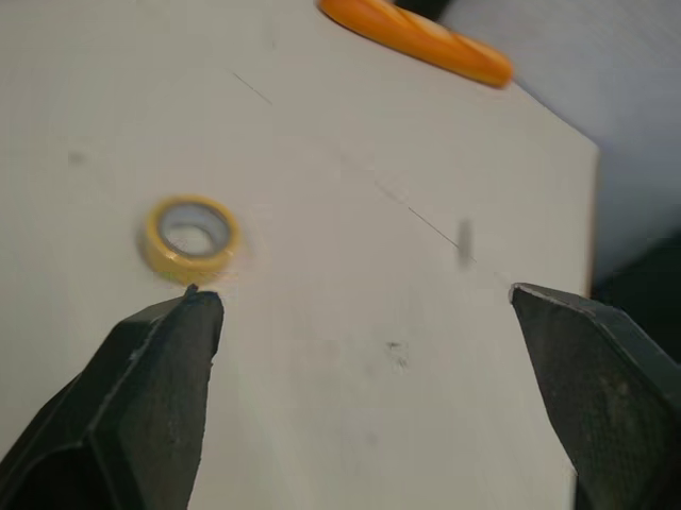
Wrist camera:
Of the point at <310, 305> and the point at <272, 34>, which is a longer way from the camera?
I'd go with the point at <272, 34>.
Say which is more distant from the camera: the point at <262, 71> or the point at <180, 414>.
The point at <262, 71> is more distant.
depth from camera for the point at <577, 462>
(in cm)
Looks like 7.5 centimeters.
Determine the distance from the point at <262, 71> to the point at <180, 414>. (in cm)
About 34.2 centimeters apart.
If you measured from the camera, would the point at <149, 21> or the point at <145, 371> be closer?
The point at <145, 371> is closer to the camera.
